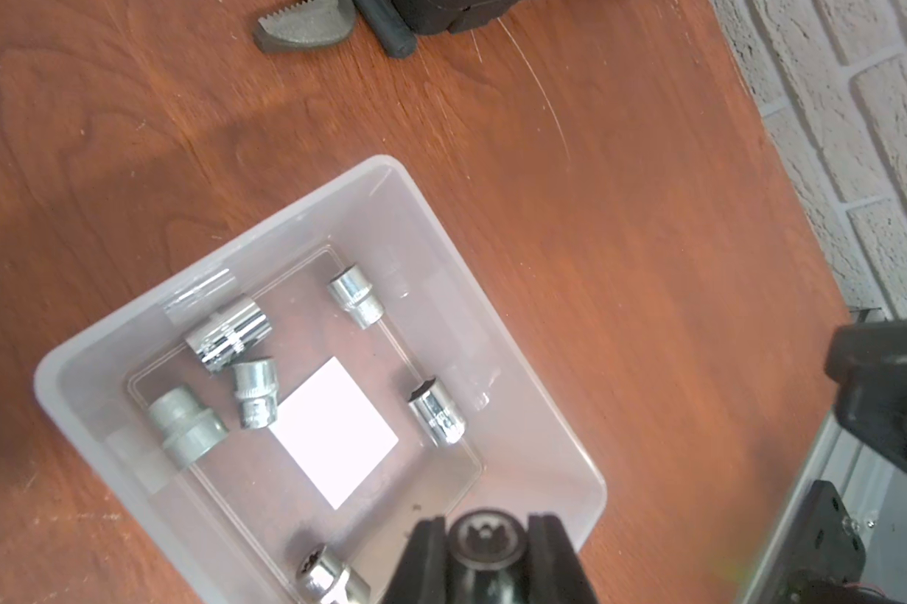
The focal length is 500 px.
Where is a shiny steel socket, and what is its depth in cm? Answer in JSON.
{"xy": [237, 326], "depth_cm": 18.4}
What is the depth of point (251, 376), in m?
0.183
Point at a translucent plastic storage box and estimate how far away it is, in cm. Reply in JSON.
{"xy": [237, 517], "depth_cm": 18.4}
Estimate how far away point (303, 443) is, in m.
0.200
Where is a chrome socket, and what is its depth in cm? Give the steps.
Pixel: (188, 425)
Endpoints: (163, 395), (206, 453)
Apparent span = √((206 − 163)² + (453 − 395)²) = 72 px
Physical span ≈ 2.3 cm
Distance = focal length × physical span / apparent span = 500 × 2.3 / 72 = 16.0 cm
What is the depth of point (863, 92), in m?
0.449
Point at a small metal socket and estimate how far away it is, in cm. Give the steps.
Pixel: (350, 286)
Endpoints: (340, 274), (376, 322)
Apparent span = √((376 − 340)² + (322 − 274)²) = 60 px
Physical span ≈ 2.5 cm
Distance = focal length × physical span / apparent span = 500 × 2.5 / 60 = 20.8 cm
